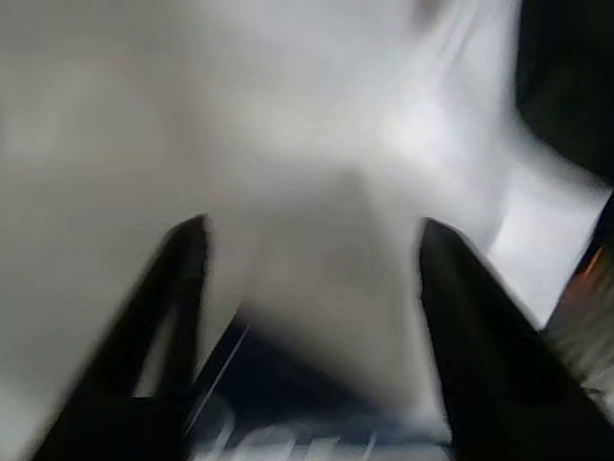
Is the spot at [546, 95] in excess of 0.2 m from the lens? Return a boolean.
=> true
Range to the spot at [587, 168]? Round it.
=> 0.28 m
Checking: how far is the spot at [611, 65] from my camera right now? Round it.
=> 0.26 m
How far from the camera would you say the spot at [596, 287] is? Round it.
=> 0.32 m
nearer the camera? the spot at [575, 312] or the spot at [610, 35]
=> the spot at [610, 35]
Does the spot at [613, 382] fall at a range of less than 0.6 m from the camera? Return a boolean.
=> true
